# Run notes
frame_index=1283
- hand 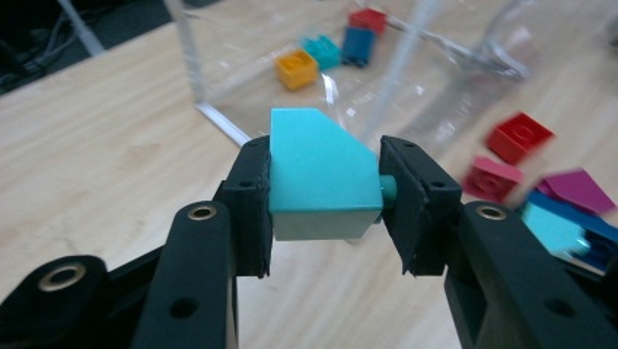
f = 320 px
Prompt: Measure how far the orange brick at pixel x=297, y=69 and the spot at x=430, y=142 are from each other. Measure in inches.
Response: 5.5

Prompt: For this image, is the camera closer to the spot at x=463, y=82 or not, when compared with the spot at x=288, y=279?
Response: nope

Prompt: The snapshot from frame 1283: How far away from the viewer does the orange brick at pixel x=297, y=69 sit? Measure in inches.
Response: 11.9

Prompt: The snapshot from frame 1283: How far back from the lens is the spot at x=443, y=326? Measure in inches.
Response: 7.3

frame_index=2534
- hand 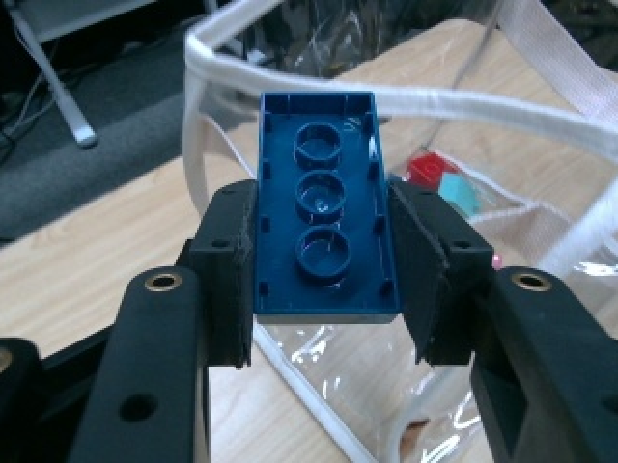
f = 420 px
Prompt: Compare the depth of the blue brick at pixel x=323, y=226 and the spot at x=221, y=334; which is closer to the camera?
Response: spot at x=221, y=334

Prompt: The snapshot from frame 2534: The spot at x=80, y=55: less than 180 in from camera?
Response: yep

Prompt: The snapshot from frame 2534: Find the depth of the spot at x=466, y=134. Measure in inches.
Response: 16.9

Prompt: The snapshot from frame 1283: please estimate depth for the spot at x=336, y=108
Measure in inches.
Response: 11.6

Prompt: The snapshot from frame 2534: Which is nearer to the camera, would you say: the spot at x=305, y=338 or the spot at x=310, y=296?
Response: spot at x=310, y=296

